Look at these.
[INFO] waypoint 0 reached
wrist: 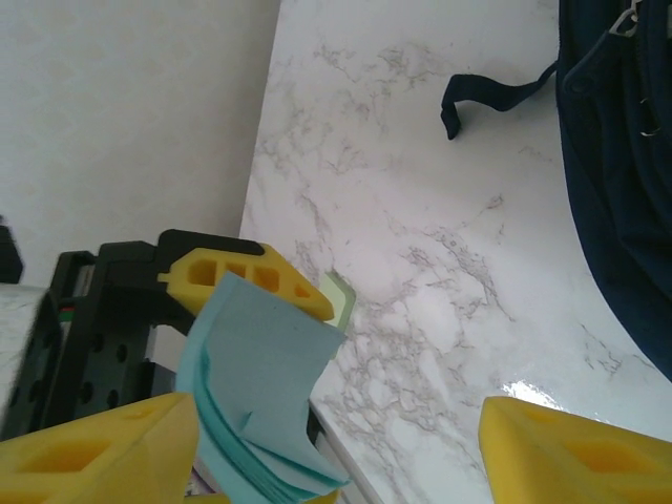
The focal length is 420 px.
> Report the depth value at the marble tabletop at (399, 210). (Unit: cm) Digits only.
35.7
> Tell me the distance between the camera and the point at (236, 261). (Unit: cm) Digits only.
15.9
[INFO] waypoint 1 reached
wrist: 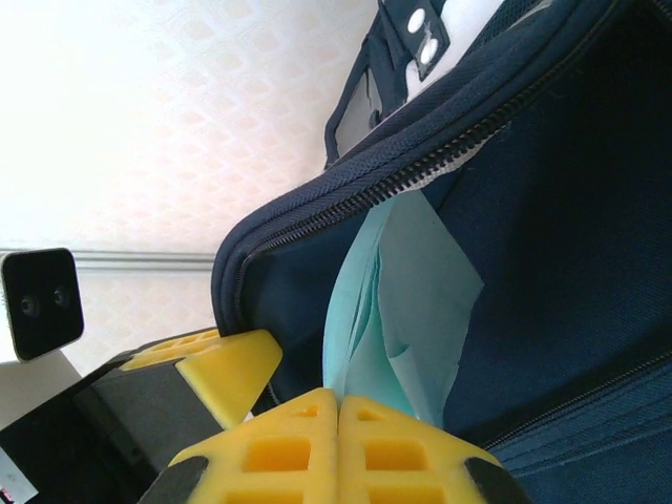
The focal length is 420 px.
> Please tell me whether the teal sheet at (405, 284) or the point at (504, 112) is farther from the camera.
teal sheet at (405, 284)
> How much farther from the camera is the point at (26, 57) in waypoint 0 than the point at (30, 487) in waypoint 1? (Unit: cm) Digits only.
38.8
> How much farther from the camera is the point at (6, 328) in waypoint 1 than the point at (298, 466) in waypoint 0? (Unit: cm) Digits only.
2.7
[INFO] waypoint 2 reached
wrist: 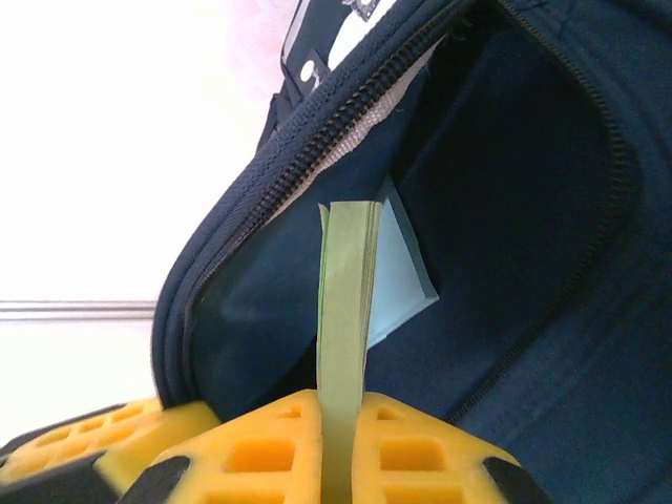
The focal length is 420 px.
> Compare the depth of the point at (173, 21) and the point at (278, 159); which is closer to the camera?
point at (278, 159)
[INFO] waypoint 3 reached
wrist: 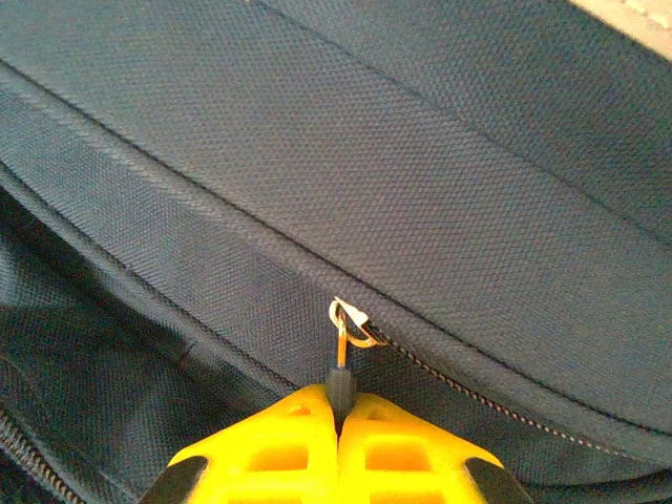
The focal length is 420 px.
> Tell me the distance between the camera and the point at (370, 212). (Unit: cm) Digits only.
8.1
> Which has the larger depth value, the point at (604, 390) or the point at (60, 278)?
point at (60, 278)
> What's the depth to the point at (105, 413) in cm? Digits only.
10.3
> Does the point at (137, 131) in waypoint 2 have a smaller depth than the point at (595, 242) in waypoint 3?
Nope.
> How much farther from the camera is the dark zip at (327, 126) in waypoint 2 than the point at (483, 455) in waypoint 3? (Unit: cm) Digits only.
3.4
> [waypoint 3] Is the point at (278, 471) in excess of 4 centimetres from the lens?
Yep.
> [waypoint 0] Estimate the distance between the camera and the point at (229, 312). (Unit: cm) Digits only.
12.6
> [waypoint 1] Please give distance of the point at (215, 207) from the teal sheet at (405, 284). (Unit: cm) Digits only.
63.1
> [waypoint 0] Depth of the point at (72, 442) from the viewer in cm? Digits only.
7.1
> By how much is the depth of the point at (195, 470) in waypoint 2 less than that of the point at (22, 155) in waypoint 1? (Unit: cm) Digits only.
45.6
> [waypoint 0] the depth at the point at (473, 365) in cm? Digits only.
28.6
